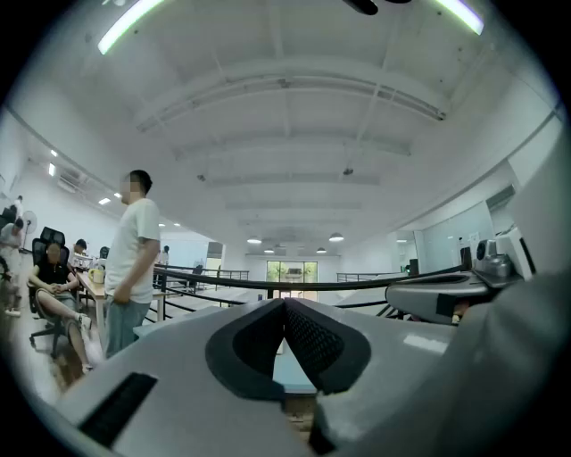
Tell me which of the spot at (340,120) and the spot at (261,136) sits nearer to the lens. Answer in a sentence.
Looking at the spot at (340,120) and the spot at (261,136), the camera sits closer to the spot at (340,120).
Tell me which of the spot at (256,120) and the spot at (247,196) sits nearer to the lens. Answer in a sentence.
Looking at the spot at (256,120) and the spot at (247,196), the camera sits closer to the spot at (256,120).
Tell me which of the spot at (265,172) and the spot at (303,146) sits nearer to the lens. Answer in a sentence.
Looking at the spot at (265,172) and the spot at (303,146), the camera sits closer to the spot at (303,146).
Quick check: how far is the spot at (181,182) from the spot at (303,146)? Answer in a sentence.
The spot at (303,146) lies at a distance from the spot at (181,182) of about 3.42 m.
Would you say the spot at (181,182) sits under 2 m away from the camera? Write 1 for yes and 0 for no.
0
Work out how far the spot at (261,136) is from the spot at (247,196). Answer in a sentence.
The straight-line distance between the spot at (261,136) and the spot at (247,196) is 2.64 m.
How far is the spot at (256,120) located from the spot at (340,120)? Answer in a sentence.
Between the spot at (256,120) and the spot at (340,120), the distance is 1.62 m.
